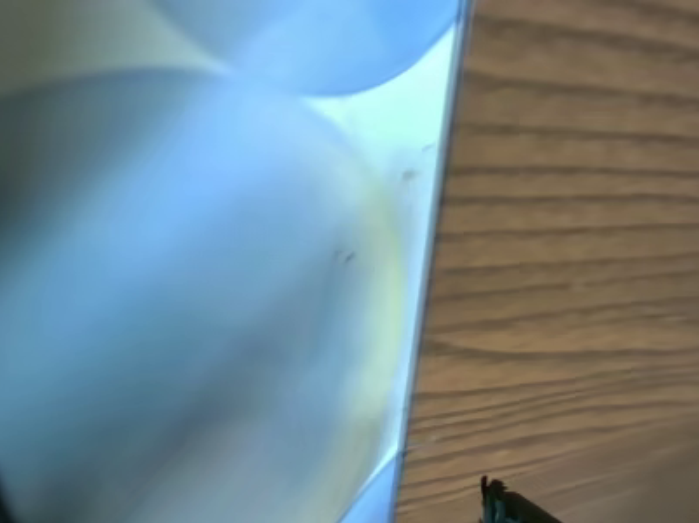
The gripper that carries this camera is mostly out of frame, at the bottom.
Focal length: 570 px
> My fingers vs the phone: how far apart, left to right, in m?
0.02 m to the left
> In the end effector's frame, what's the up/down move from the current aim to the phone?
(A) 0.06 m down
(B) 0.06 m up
B
